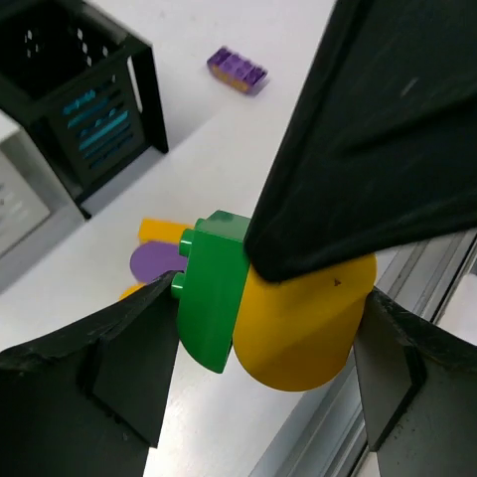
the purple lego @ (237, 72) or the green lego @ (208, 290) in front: green lego
